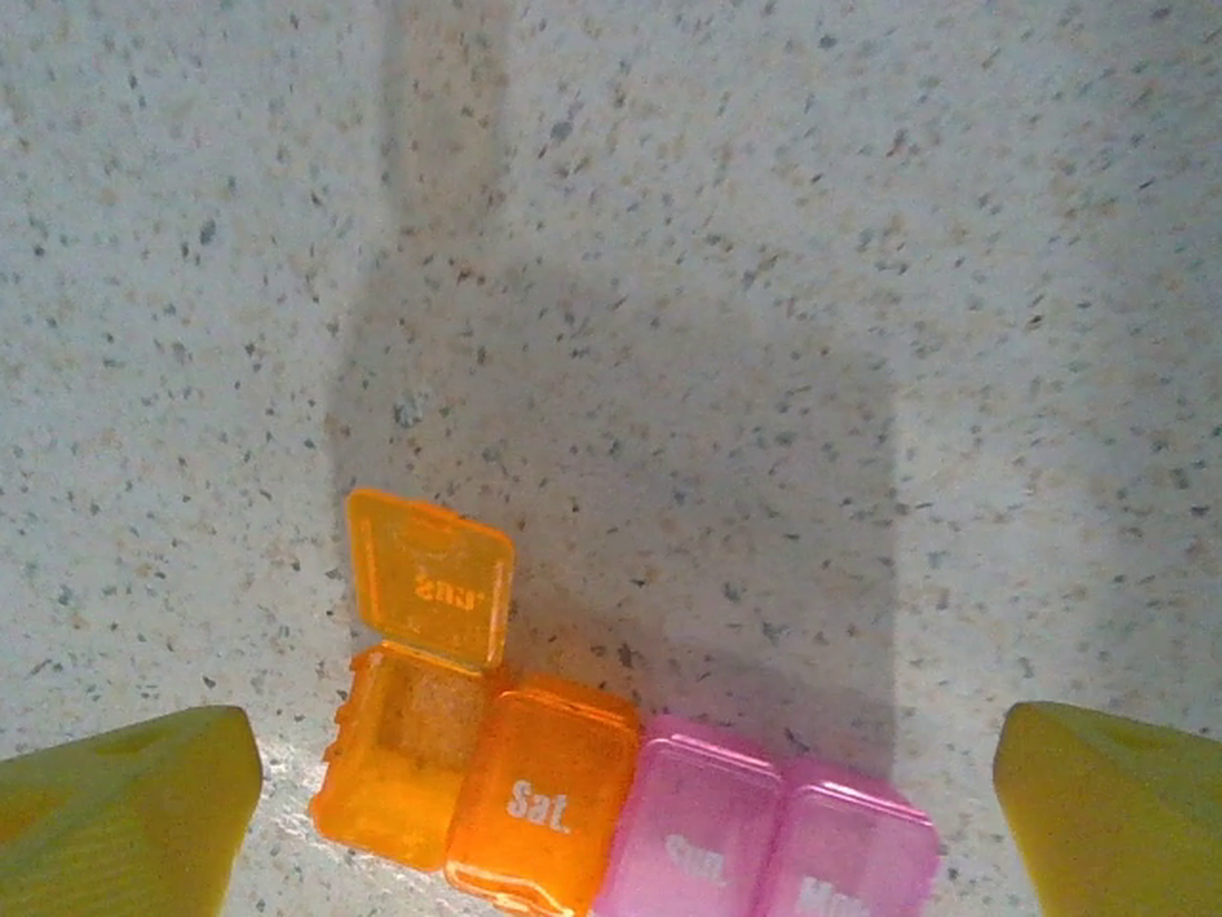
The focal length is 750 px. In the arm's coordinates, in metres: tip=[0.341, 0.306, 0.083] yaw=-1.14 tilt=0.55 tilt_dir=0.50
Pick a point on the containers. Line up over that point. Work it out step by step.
Containers: at (611, 795)
Where the gripper would land: (637, 656)
Error right in the picture ~ -0.005 m
Error up in the picture ~ -0.022 m
Picture right, in the arm's axes = (cos(yaw), sin(yaw)) = (cos(-1.14), sin(-1.14)) = (0.418, -0.909)
Picture up, in the arm's axes = (-sin(yaw), cos(yaw)) = (0.909, 0.418)
Move = error right * picture right + error up * picture up = -0.005 * (0.418, -0.909) + (-0.022) * (0.909, 0.418) = (-0.022, -0.005) m
New position = tip + move = (0.341, 0.306) + (-0.022, -0.005) = (0.319, 0.301) m
Length of the move = sqrt((-0.022)**2 + (-0.005)**2) = 0.023 m
Lined up to begin with (within 0.02 m)? 0.023 >= 0.02, so no
